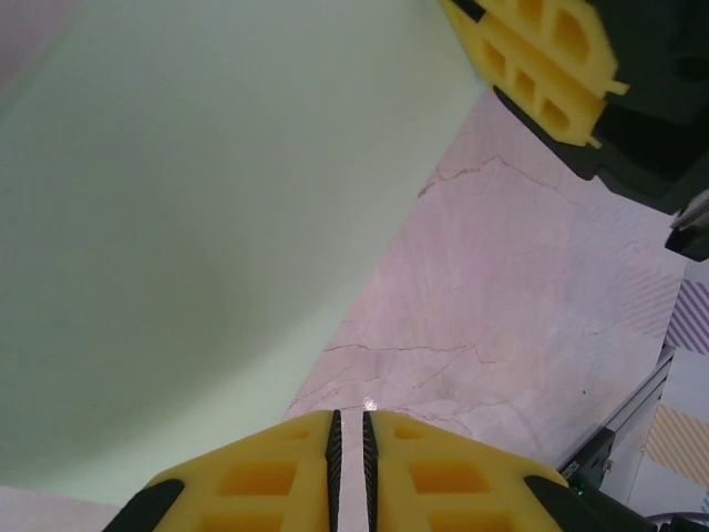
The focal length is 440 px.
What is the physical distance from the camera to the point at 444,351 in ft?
0.62

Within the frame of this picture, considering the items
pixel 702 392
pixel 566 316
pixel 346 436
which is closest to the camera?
pixel 346 436

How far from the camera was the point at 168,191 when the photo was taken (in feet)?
0.31

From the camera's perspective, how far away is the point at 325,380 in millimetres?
144

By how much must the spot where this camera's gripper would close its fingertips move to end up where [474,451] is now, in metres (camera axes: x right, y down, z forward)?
(0.020, -0.005, -0.023)

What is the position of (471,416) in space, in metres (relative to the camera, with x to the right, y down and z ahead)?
(0.063, 0.076, 0.222)

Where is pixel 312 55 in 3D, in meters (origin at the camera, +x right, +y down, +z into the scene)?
(-0.009, -0.053, 0.109)

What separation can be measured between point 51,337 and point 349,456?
0.11 metres

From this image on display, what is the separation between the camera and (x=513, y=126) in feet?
0.58

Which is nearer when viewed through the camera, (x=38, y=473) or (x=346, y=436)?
(x=38, y=473)

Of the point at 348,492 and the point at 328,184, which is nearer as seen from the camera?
the point at 328,184

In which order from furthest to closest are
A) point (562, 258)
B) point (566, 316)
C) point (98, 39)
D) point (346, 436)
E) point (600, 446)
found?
point (600, 446)
point (566, 316)
point (562, 258)
point (346, 436)
point (98, 39)

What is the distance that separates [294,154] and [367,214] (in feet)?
0.11

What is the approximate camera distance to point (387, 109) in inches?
5.10

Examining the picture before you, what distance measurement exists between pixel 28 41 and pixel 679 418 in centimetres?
71.4

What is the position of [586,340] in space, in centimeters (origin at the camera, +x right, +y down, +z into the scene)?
(17.2, 5.3, 31.1)

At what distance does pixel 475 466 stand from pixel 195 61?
0.309 ft

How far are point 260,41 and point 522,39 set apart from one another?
6.2cm

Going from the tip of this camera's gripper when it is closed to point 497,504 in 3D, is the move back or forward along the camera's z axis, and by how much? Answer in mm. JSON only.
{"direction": "back", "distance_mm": 36}

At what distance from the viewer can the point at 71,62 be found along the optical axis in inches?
3.06

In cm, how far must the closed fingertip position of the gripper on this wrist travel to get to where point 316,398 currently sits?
5.3

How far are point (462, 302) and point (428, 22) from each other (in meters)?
0.11

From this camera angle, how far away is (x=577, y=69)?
3.48 inches

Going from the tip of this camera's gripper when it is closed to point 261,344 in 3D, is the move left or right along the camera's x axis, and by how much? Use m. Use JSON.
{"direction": "left", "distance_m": 0.025}

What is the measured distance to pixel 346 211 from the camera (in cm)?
13.0

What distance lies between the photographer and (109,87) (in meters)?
0.08
